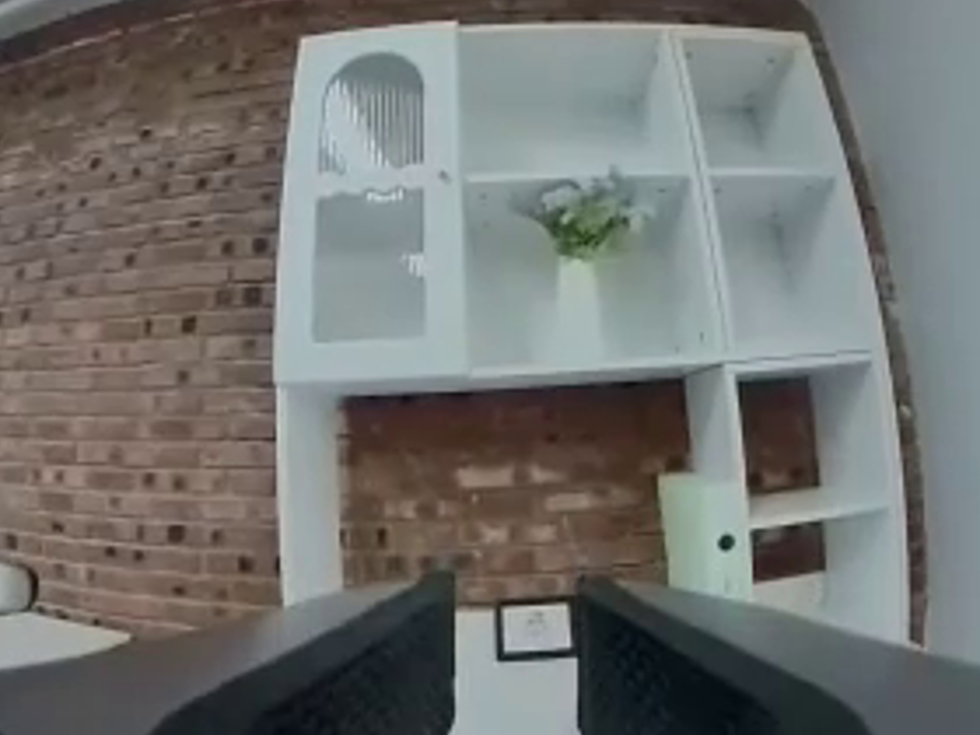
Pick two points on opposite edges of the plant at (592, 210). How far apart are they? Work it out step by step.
Actual span ≈ 15.8 cm
Opposite edges: (551, 238), (629, 186)
Apparent span = √((629 - 551)² + (238 - 186)²) = 94 px
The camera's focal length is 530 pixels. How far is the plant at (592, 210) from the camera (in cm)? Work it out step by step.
Depth = focal length · actual span / apparent span = 530 · 15.8 / 94 = 89.1 cm
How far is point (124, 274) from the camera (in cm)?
120.5
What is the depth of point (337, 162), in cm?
87.3
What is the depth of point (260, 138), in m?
1.27
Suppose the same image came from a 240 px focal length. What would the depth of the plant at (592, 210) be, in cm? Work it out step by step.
Depth = focal length · actual span / apparent span = 240 · 15.8 / 94 = 40.3 cm
